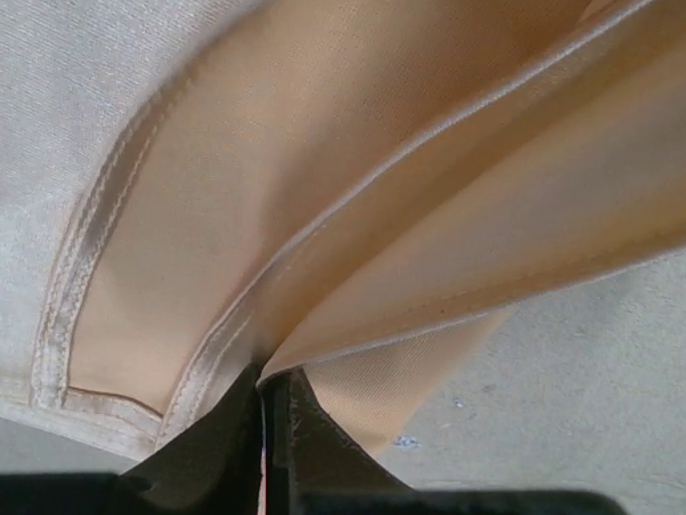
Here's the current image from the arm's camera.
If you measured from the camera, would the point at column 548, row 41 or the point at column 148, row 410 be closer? point at column 548, row 41
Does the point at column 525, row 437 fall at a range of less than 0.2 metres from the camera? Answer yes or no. Yes.
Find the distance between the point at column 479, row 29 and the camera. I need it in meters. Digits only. 0.104
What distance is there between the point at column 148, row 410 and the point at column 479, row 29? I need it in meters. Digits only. 0.129
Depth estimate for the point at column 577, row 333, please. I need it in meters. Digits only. 0.146
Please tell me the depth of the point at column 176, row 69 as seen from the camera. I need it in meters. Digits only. 0.101
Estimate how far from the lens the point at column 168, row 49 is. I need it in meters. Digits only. 0.099
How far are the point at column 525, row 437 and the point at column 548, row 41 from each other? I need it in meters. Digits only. 0.116
